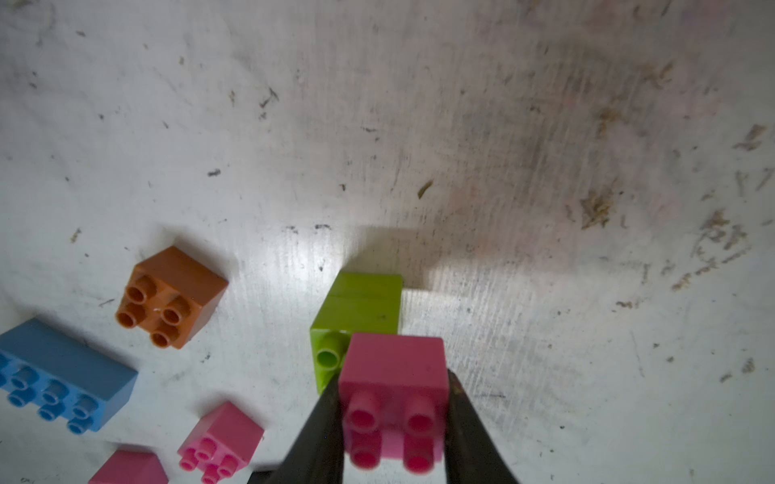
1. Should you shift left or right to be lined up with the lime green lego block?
Left
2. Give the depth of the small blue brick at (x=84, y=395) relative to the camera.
0.147 metres
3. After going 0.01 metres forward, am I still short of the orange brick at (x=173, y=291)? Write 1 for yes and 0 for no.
1
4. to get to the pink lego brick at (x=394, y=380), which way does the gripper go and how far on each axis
Left: 0.001 metres / up: 0.018 metres / back: 0.010 metres
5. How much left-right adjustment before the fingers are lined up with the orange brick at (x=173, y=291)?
Left: 0.100 metres
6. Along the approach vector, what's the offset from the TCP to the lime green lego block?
0.029 metres
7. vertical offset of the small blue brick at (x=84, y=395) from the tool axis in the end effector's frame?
Down: 0.050 metres
